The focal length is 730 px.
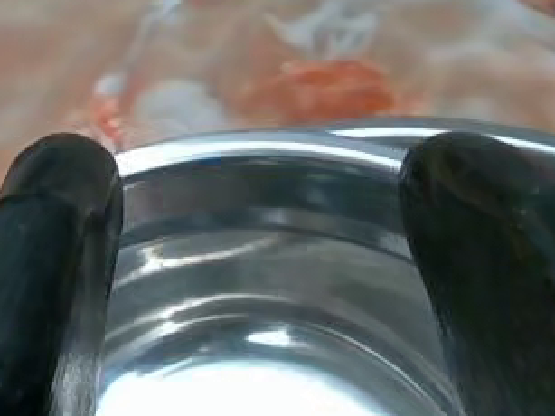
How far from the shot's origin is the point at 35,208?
0.229 ft

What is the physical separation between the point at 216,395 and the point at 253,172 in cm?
4.8

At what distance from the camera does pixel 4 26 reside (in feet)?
1.02

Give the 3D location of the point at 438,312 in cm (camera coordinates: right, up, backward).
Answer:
(2.0, -1.3, -9.7)

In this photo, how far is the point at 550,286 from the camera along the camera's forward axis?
70 millimetres

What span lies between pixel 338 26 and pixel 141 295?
162 mm

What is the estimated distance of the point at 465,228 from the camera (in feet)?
0.28

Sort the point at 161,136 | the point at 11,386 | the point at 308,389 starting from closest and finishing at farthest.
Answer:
1. the point at 11,386
2. the point at 308,389
3. the point at 161,136

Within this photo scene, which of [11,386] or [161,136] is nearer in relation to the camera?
[11,386]

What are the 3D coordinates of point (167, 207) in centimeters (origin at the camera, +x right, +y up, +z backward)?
(-2.4, 0.0, -15.5)

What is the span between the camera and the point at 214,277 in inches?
6.31

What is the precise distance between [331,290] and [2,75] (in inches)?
7.52

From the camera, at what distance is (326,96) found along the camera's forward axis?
0.25 meters

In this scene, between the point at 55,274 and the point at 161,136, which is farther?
the point at 161,136

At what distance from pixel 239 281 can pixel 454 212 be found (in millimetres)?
79

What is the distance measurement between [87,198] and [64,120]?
0.19 meters

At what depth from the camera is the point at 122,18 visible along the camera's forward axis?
0.30 meters

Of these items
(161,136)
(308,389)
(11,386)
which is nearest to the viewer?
(11,386)

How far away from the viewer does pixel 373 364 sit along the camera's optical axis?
0.16m

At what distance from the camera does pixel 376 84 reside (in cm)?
25.5

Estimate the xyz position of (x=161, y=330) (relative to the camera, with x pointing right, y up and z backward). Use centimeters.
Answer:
(-2.6, -2.7, -15.9)

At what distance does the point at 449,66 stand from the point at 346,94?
37mm
